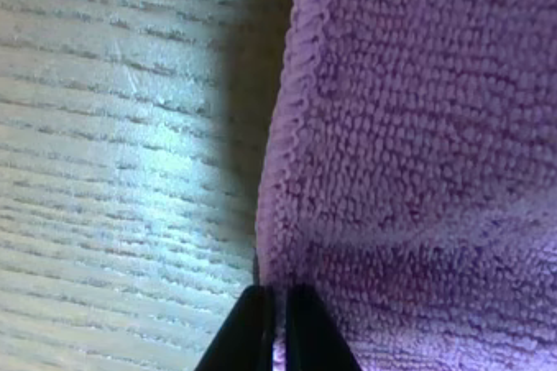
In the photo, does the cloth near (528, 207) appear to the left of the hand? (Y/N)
N
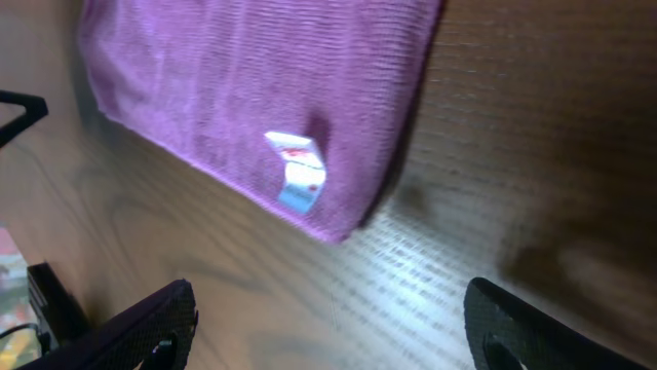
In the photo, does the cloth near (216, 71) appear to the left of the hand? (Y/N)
Y
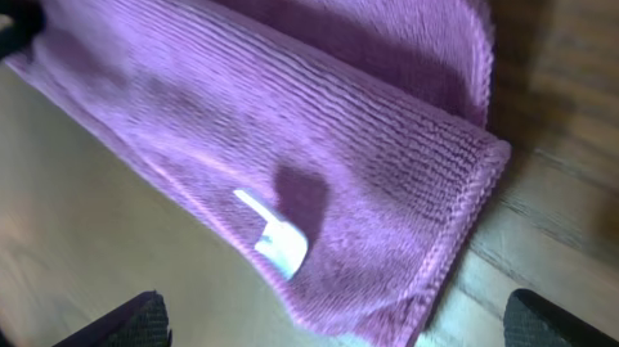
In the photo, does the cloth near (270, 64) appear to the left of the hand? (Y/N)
Y
